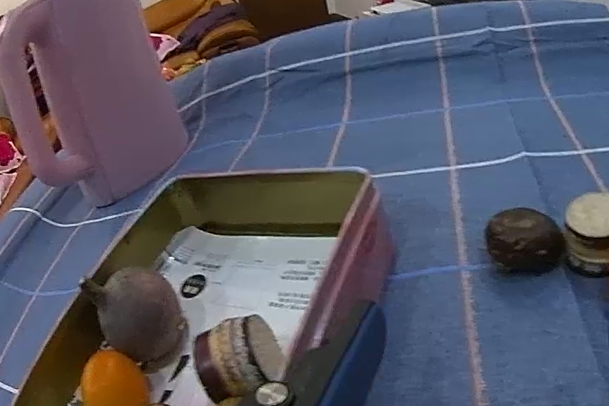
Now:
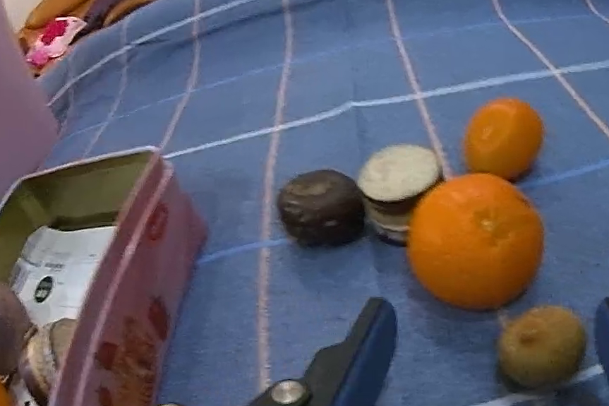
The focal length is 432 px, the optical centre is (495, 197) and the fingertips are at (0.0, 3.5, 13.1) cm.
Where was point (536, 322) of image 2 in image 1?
out of view
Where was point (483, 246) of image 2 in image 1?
out of view
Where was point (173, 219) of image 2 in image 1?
[378, 236]
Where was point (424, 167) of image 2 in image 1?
out of view
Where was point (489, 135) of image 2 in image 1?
out of view
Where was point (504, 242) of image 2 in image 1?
out of view
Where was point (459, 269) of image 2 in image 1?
out of view
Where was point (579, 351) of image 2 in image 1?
out of view
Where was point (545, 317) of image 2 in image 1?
out of view
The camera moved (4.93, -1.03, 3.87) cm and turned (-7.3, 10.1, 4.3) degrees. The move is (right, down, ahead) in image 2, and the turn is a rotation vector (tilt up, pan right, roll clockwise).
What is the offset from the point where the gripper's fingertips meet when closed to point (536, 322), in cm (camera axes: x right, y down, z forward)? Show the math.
Same point in image 1: out of view, so can't triangulate
Estimated depth ≈ 12.3 cm
Right of the camera = (x - centre x) * depth / focal length = (536 - 495) * 12.3 / 432 = 1.2 cm
Down from the camera = (y - centre y) * depth / focal length = (322 - 197) * 12.3 / 432 = 3.6 cm
From the fingertips = (right, down, depth) - fingertips = (1.2, 3.6, 12.3) - (0.0, 3.5, 13.1) = (1.2, 0.1, -0.8) cm
If I closed now, would that point be between the fingertips? yes
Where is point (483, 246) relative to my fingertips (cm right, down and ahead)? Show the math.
Same point in image 1: out of view, so can't triangulate
Estimated depth ≈ 13.1 cm
Right of the camera = (x - centre x) * depth / focal length = (483 - 495) * 13.1 / 432 = -0.4 cm
Down from the camera = (y - centre y) * depth / focal length = (246 - 197) * 13.1 / 432 = 1.5 cm
From the fingertips = (right, down, depth) - fingertips = (-0.4, 1.5, 13.1) - (0.0, 3.5, 13.1) = (-0.4, -2.0, 0.0) cm
If I closed now, would that point be between the fingertips? no
